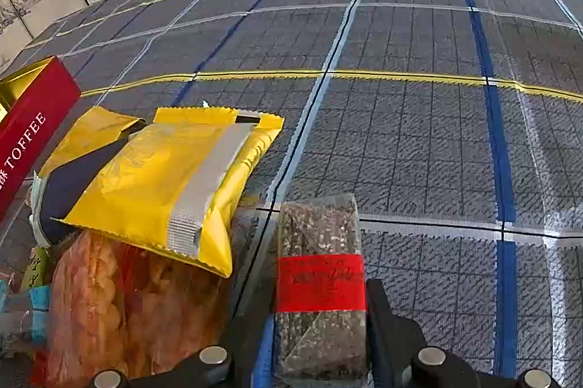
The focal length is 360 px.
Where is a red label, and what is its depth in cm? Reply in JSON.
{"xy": [328, 280], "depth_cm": 10.0}
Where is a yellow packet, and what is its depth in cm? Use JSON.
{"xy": [168, 194], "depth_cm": 12.1}
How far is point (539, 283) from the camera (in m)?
0.118
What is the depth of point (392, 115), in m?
0.188
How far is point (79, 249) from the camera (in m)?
0.122
